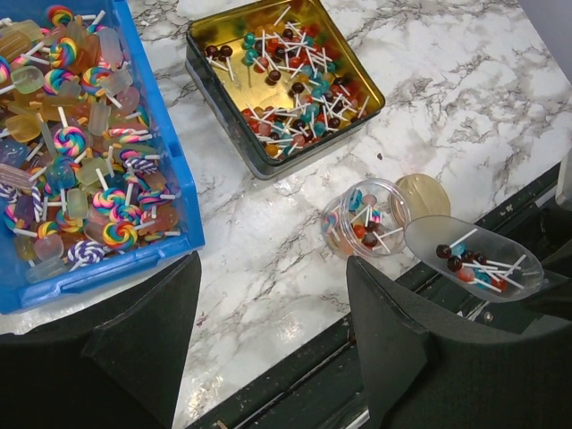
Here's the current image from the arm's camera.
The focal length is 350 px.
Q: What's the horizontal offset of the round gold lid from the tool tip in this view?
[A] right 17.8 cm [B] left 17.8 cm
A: [A]
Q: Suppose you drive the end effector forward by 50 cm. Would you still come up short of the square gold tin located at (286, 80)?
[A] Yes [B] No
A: [B]
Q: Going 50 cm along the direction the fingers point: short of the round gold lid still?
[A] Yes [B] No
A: [B]
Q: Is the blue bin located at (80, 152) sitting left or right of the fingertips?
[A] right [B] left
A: [B]
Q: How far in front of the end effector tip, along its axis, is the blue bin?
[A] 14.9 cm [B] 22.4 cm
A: [A]
